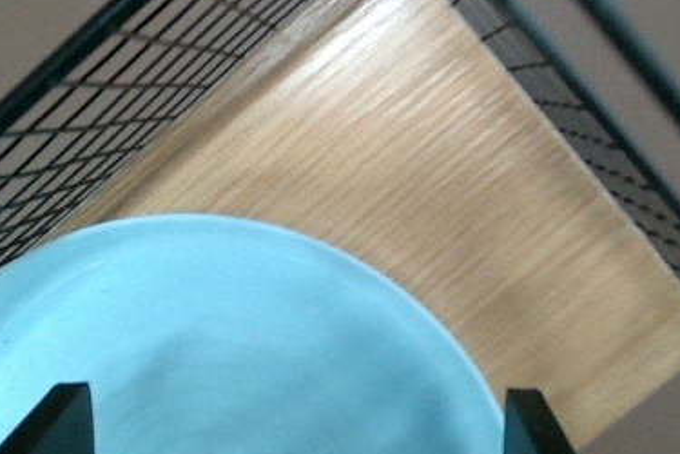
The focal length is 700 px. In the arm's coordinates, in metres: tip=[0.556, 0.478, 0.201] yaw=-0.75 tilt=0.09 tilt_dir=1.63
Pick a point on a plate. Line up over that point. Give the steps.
Plate: pixel (298, 427)
Spot straight below the gripper: (322, 351)
Error right in the picture ≈ -0.008 m
Error up in the picture ≈ -0.024 m
Picture right, in the arm's axes = (cos(yaw), sin(yaw)) = (cos(-0.75), sin(-0.75)) = (0.732, -0.682)
Picture up, in the arm's axes = (-sin(yaw), cos(yaw)) = (0.682, 0.732)
Move = error right × picture right + error up × picture up = -0.008 × (0.732, -0.682) + (-0.024) × (0.682, 0.732) = (-0.022, -0.012) m
Target = tip + move = (0.556, 0.478) + (-0.022, -0.012) = (0.534, 0.466) m
Distance to move = √((-0.022)² + (-0.012)²) = 0.025 m
Already lined up (within 0.02 m)? 0.025 ≥ 0.02, so no
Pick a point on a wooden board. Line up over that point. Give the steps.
Wooden board: pixel (374, 133)
Spot straight below the gripper: (322, 351)
Error right in the picture ≈ 0.015 m
Error up in the picture ≈ 0.062 m
Picture right, in the arm's axes = (cos(yaw), sin(yaw)) = (cos(-0.75), sin(-0.75)) = (0.732, -0.682)
Picture up, in the arm's axes = (-sin(yaw), cos(yaw)) = (0.682, 0.732)
Move = error right × picture right + error up × picture up = 0.015 × (0.732, -0.682) + 0.062 × (0.682, 0.732) = (0.053, 0.035) m
Target = tip + move = (0.556, 0.478) + (0.053, 0.035) = (0.609, 0.513) m
Distance to move = √(0.053² + 0.035²) = 0.064 m
Already lined up (within 0.02 m)? 0.064 ≥ 0.02, so no
